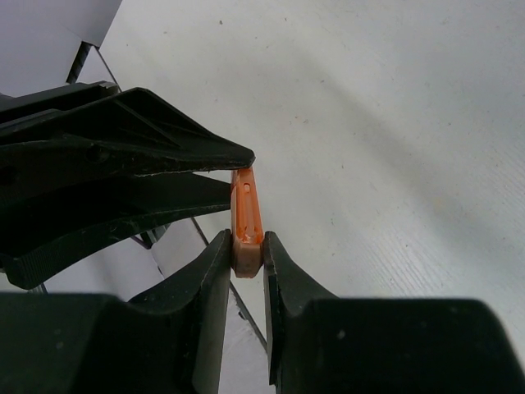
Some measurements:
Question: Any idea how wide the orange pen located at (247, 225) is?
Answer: Approx. 1.2 cm.

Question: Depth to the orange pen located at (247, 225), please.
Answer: Approx. 13.5 cm.

